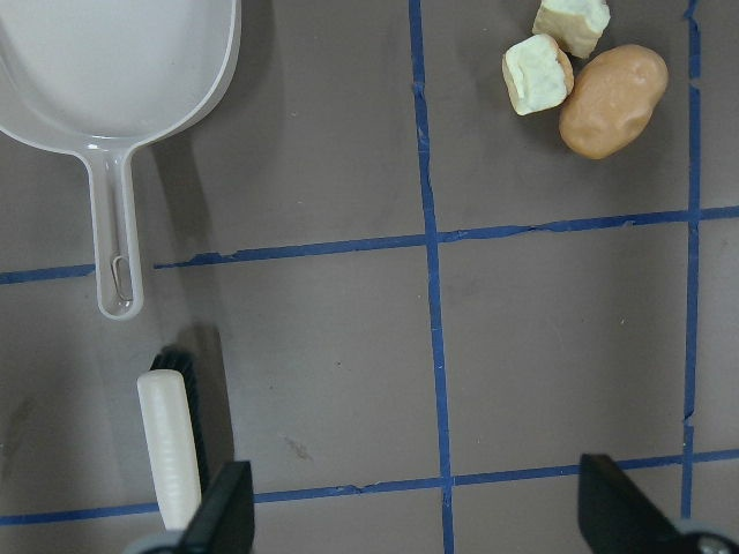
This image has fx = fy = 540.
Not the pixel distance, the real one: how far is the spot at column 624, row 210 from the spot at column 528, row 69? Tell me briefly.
Roughly 6.2 inches in a straight line.
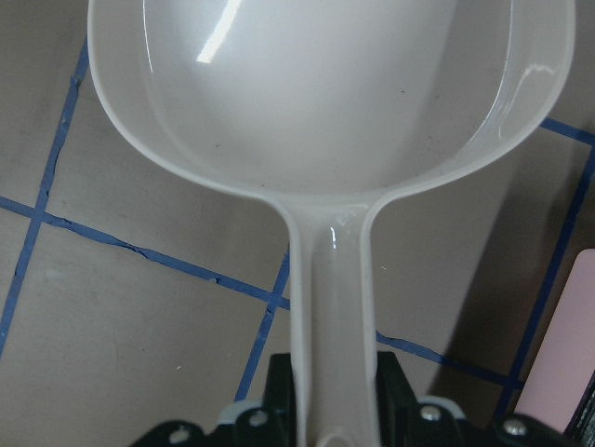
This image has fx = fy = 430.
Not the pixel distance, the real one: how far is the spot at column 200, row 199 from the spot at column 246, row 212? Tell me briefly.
Roughly 1.8 inches in a straight line.
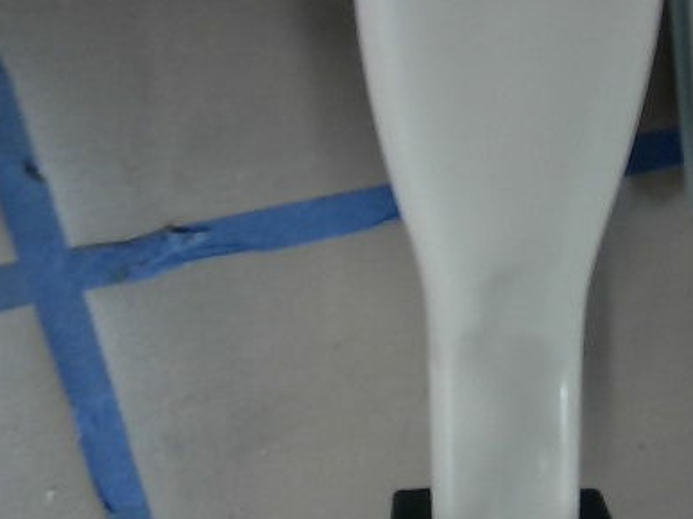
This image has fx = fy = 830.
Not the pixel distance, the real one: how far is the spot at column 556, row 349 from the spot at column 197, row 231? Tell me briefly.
Roughly 3.4 inches in a straight line.
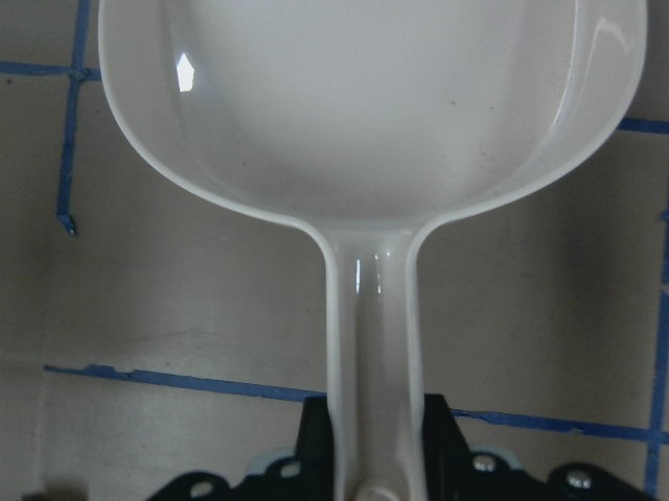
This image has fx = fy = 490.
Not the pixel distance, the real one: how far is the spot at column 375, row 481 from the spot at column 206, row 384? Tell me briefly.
Roughly 10.4 inches in a straight line.
